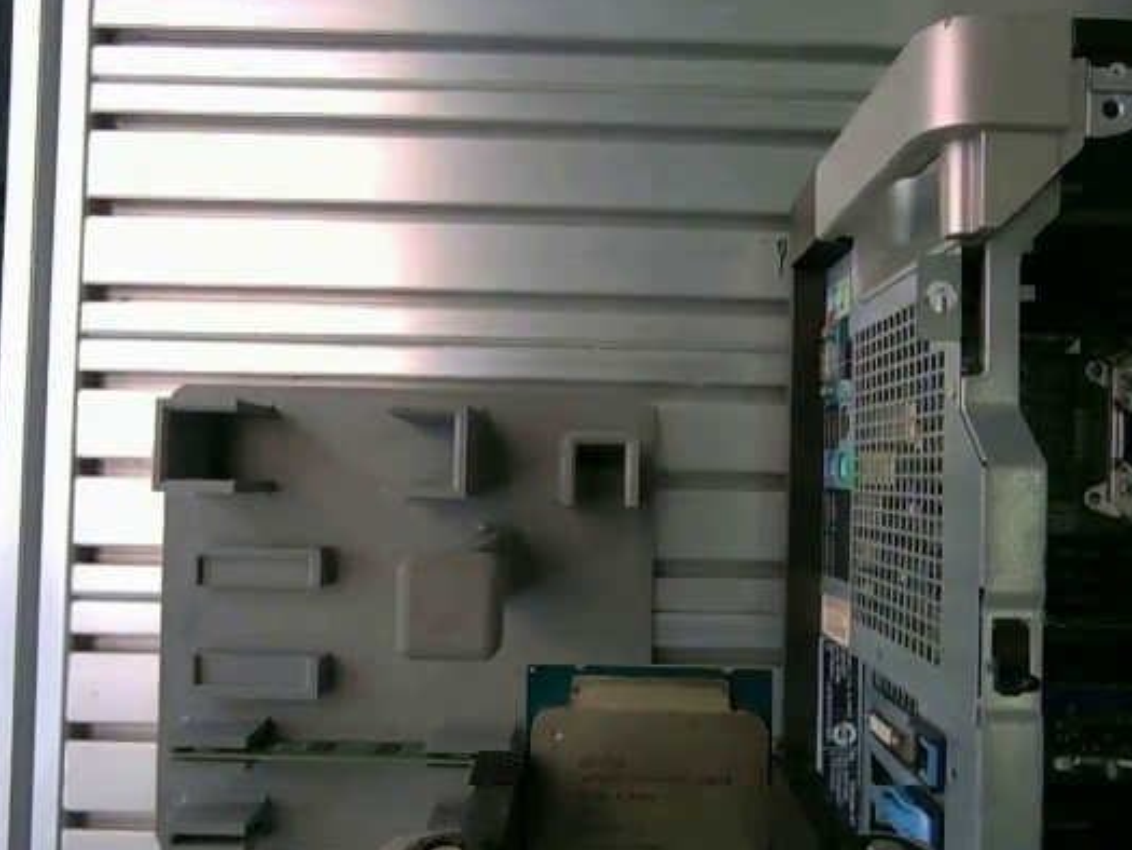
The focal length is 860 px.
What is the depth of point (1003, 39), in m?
0.222
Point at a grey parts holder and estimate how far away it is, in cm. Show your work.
Pixel: (363, 611)
Opposite edges: (162, 621), (652, 621)
Apparent size = 652 - 162 = 490 px
Real size ≈ 21.8 cm
Distance = focal length · real size / apparent size = 860 · 21.8 / 490 = 38.3 cm
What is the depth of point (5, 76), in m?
1.274
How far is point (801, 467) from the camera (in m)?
0.374
